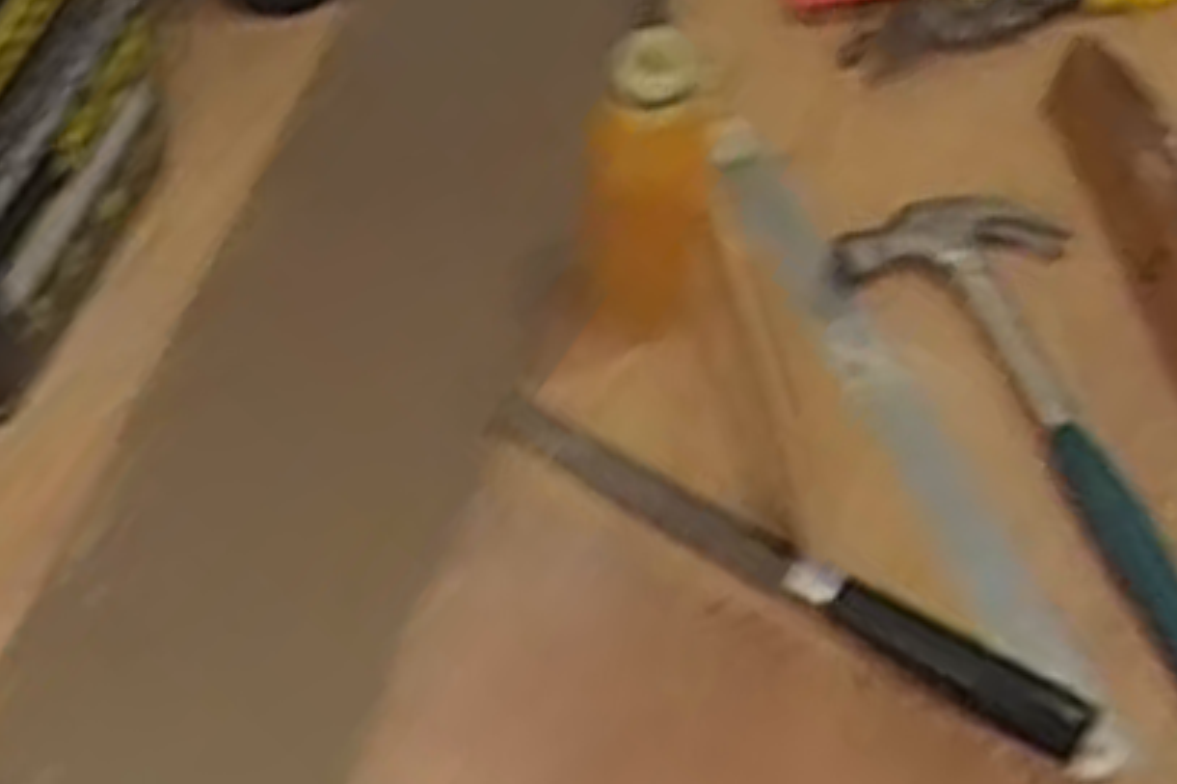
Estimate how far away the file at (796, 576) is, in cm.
83.1
